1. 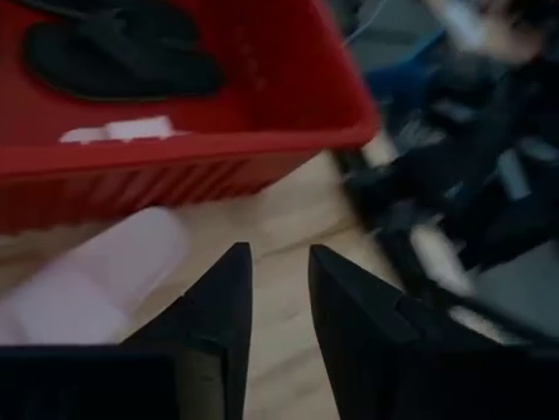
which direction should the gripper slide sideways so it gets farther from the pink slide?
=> Right
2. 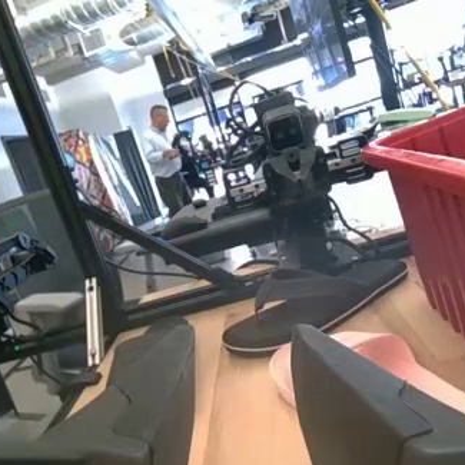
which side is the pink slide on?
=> Right
